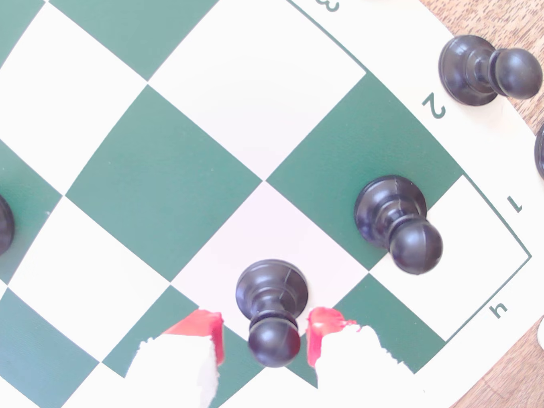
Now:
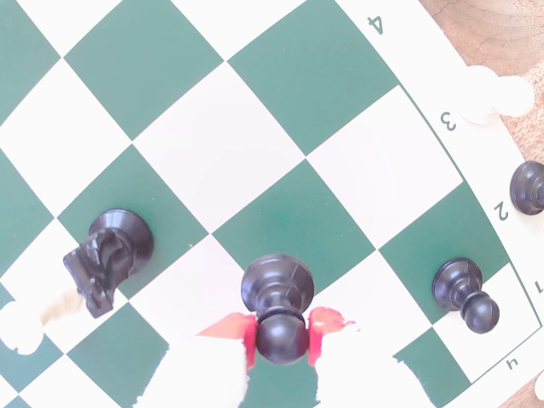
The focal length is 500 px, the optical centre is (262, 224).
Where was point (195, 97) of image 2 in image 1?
[23, 48]
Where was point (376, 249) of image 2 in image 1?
[263, 179]
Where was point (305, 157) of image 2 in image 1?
[147, 83]
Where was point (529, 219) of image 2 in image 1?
[479, 112]
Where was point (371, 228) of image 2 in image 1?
[251, 155]
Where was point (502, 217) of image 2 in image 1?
[438, 114]
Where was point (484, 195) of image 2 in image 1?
[402, 88]
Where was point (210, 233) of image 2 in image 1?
[63, 195]
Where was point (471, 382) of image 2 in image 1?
[445, 340]
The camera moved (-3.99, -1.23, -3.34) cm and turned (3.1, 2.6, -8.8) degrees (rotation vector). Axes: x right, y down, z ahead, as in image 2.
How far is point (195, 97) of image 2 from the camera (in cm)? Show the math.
Same point in image 1: (23, 48)
Lens distortion: too large to triangulate
Depth by eye ≈ 14.0 cm
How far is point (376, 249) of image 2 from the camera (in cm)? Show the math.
Same point in image 1: (263, 179)
Lens distortion: small
Without the rotation = (263, 179) rotated by (-3.1, -2.6, 8.8) degrees = (245, 205)
Disparity in x = 245 - 376 = -131 px
Pixels from centre = 245 - 262 = -17 px
Depth = (focal length × move right - pixels from centre × move ahead) / disparity = (500 × (-3.99) - (-17) × (-3.34)) / (-131) = (-1995 - 56.78) / (-131) = -2051.78 / (-131) = 15.7 cm
